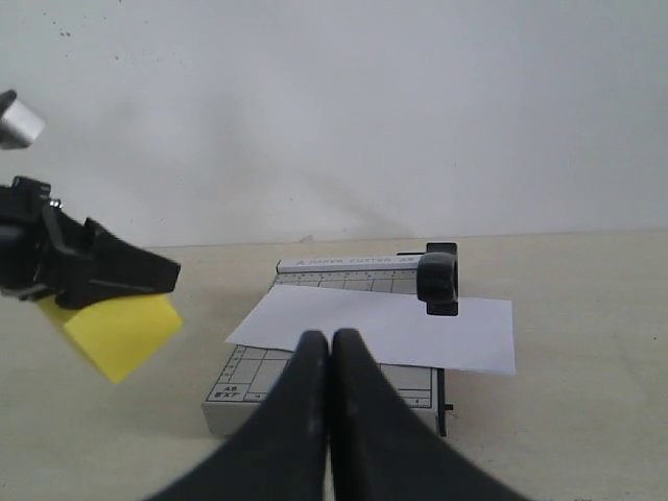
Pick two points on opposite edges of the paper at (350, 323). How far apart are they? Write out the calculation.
Actual span ~ 24.3 cm
Edges: (248, 315), (513, 337)
Apparent span = sqrt((513 - 248)**2 + (337 - 315)**2) = 266 px
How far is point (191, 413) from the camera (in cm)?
44.3
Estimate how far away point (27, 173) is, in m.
0.784
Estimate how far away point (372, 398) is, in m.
0.086
